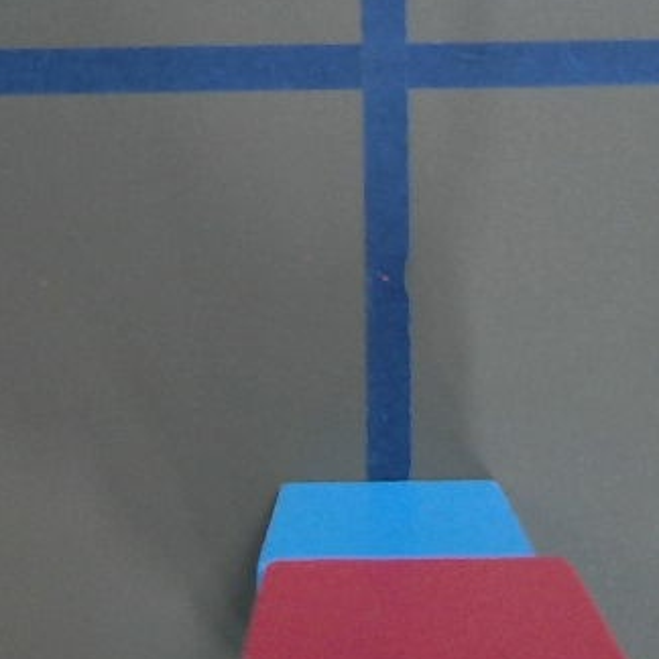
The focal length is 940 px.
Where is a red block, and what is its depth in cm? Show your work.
Location: (493, 637)
Endpoints: (247, 638), (613, 638)
Apparent size = 613 − 247 = 366 px
Physical size ≈ 5.0 cm
Distance from the camera = focal length × physical size ÷ apparent size = 940 × 5.0 ÷ 366 = 12.8 cm
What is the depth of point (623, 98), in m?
0.208
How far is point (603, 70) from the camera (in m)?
0.208
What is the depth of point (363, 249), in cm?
20.9
